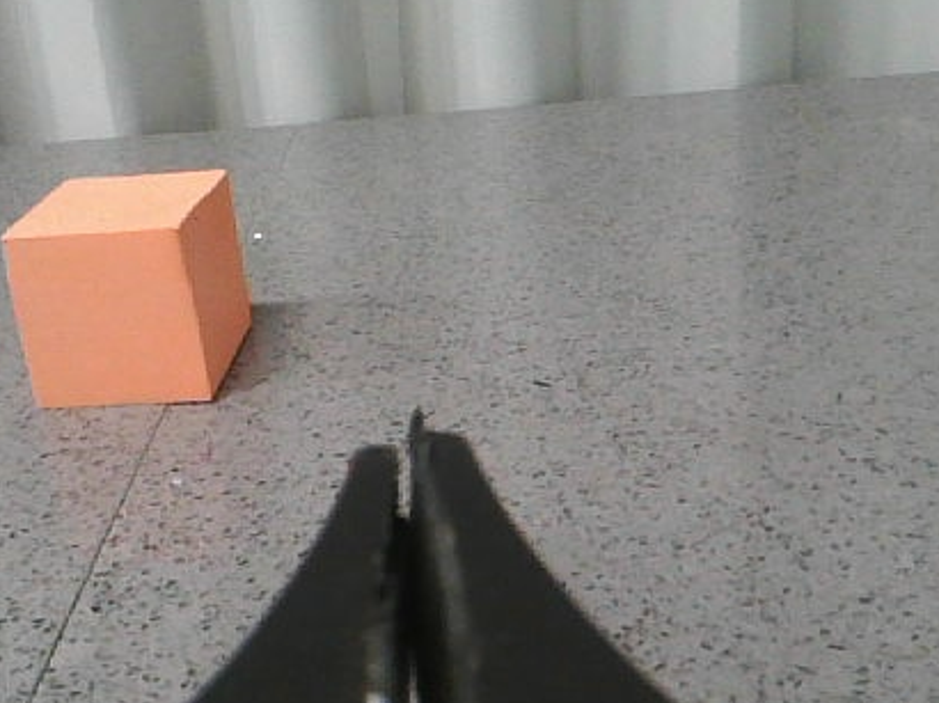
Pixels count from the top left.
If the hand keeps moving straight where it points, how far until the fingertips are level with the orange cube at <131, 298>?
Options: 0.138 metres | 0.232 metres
0.232 metres

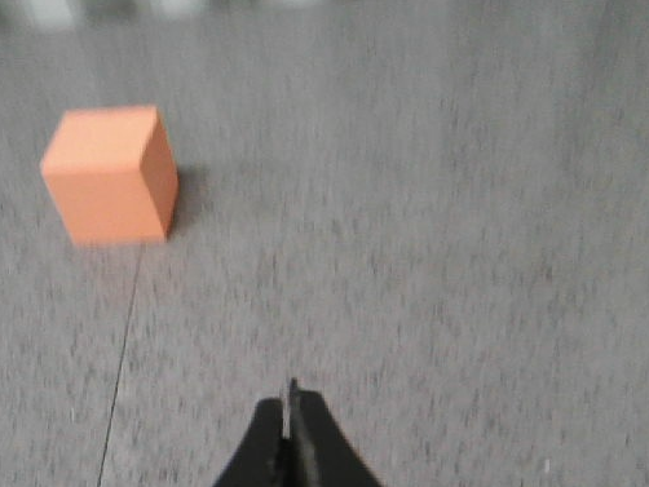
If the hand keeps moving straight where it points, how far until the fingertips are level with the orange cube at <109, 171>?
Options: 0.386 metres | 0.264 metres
0.264 metres

